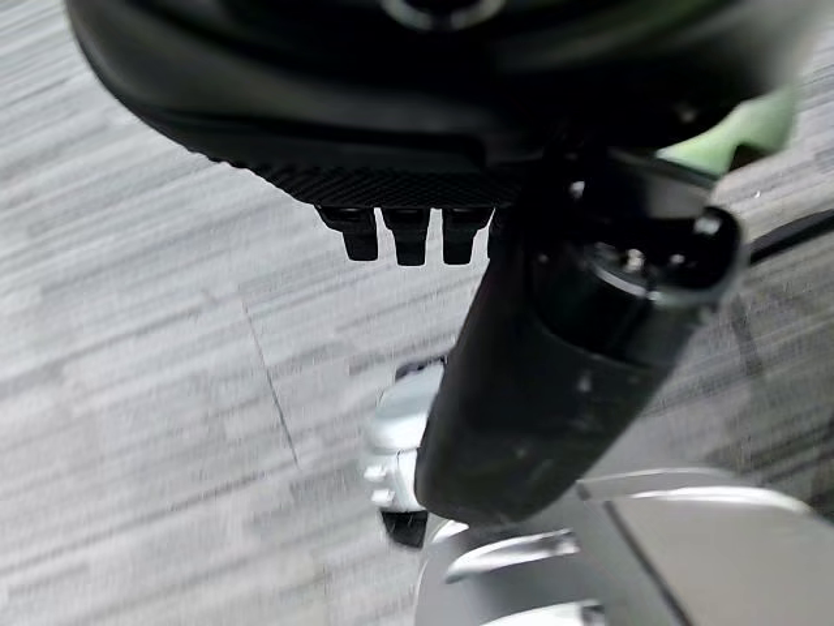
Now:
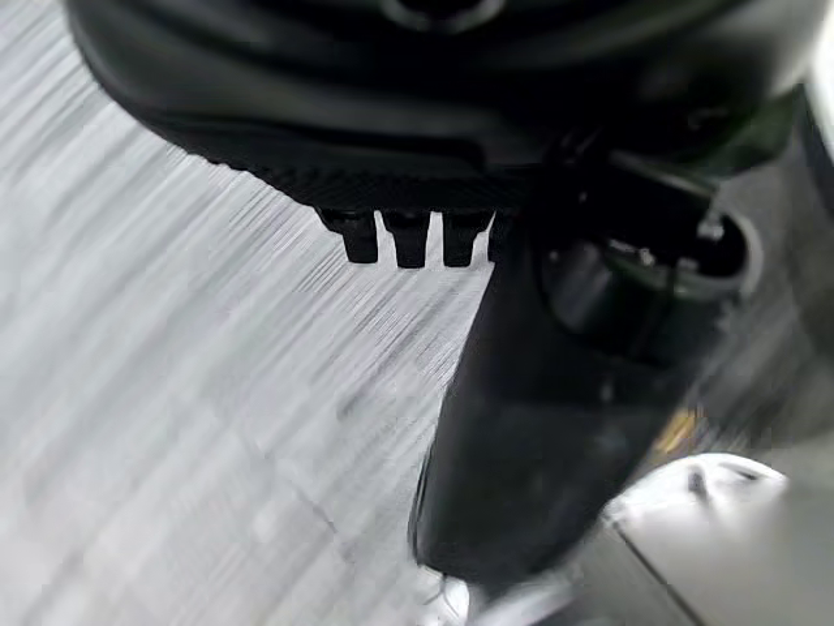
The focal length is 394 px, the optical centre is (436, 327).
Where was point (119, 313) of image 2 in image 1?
[177, 203]
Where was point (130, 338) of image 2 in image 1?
[178, 231]
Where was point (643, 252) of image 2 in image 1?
on the gripper
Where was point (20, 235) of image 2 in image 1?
hidden
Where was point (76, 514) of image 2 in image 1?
[59, 371]
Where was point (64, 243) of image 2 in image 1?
hidden
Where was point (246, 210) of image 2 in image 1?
hidden
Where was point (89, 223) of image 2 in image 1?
hidden
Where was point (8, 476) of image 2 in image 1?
[10, 308]
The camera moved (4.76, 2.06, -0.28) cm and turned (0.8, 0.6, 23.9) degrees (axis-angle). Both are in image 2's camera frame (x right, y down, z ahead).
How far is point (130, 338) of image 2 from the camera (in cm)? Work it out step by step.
Match in image 1: (178, 231)
Lens distortion: small
With the camera's turn undone = (178, 231) rotated by (-0.8, -0.6, -23.9) degrees = (157, 350)
Shift in x = 157 − 130 = 27 px
Pixels from centre = 157 − 436 = -279 px
Depth = (focal length × move right − pixels from centre × move ahead) ÷ shift = (394 × 4.76 − (-279) × (-0.28)) ÷ 27 = (1875.44 − 78.12) ÷ 27 = 1797.32 ÷ 27 = 66.6 cm
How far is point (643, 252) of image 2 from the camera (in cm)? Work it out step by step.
Match in image 1: it moves with the camera, so can't triangulate
Depth by eye ≈ 5.2 cm
